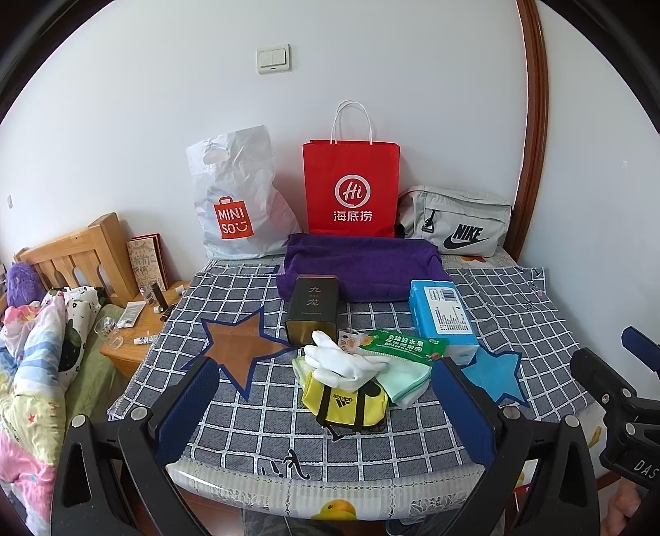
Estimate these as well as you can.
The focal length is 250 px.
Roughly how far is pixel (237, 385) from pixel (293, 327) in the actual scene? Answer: 12.7 cm
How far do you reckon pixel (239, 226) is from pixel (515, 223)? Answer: 89.0 cm
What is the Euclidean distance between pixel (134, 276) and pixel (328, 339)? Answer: 90.2 cm
